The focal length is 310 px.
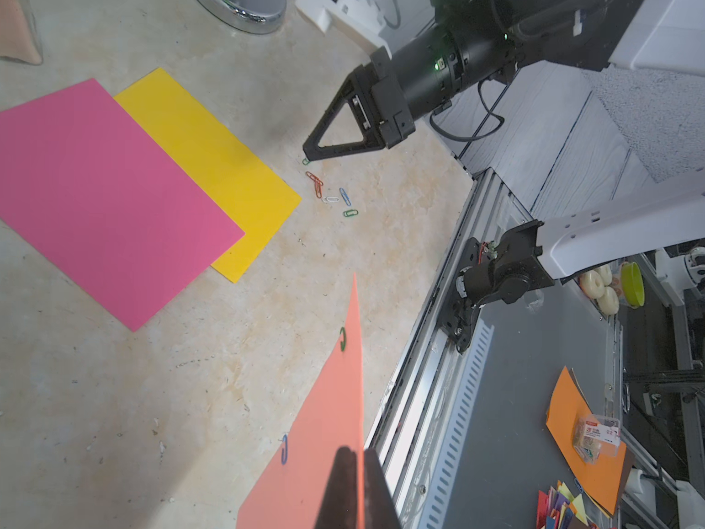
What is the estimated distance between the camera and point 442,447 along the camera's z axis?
1.361ft

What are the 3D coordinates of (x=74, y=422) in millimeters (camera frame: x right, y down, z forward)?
(-225, 119, 236)

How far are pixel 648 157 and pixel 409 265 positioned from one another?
601 millimetres

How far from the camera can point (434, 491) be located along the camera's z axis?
38.7 centimetres

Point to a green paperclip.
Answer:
(343,338)

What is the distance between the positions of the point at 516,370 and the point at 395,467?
306 millimetres

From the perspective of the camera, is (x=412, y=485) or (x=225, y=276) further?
(x=412, y=485)

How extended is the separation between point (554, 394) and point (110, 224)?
0.733 m

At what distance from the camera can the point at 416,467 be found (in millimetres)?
385

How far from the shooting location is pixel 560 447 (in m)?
0.544

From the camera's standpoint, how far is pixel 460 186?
628mm

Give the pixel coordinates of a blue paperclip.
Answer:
(284, 448)

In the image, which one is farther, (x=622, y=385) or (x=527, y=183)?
(x=622, y=385)

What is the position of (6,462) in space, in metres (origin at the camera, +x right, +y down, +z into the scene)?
(-0.254, 0.135, 0.211)

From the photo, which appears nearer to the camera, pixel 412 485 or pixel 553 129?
pixel 412 485

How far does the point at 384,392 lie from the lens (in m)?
0.394

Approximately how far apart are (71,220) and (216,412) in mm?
211

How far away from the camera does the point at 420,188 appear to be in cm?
55.7

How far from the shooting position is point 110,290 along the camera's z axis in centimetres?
27.5
